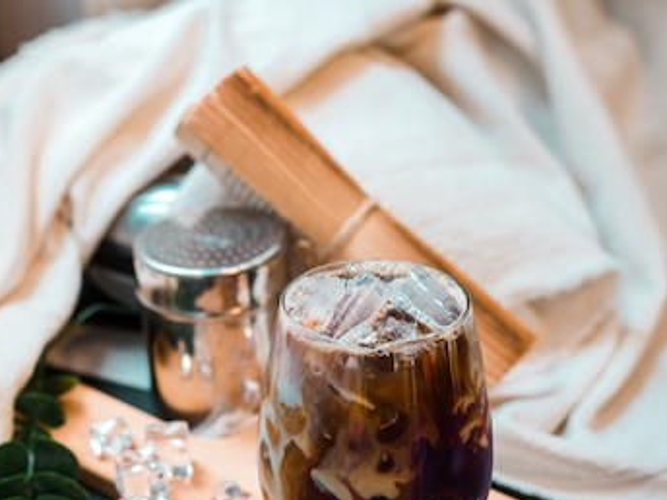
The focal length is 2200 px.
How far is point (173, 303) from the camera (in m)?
0.955
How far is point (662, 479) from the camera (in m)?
0.931
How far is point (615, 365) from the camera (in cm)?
99.0
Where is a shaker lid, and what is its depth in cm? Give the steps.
Pixel: (210, 260)
Endpoints: (136, 270), (284, 252)
Apparent size = sqrt((284 - 136)^2 + (270 - 252)^2) = 149 px
Real size ≈ 6.5 cm
Depth = focal length * real size / apparent size = 2200 * 6.5 / 149 = 96.0 cm
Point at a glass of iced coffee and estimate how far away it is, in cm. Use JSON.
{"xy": [375, 423], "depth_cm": 80.7}
